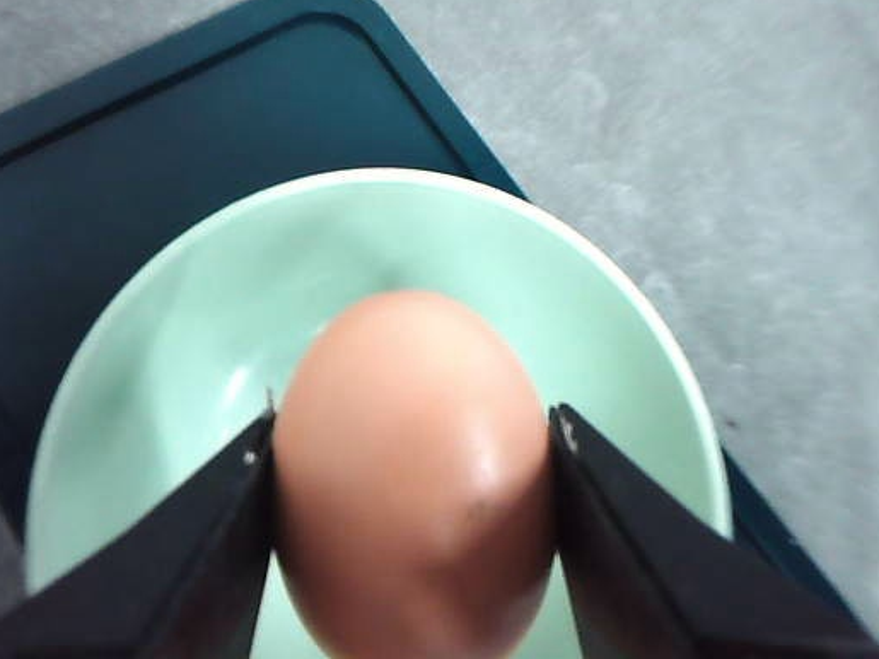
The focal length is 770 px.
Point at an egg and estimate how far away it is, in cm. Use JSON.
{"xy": [417, 523], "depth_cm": 9.8}
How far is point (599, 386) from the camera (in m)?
0.19
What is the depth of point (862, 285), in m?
0.26
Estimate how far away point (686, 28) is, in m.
0.28
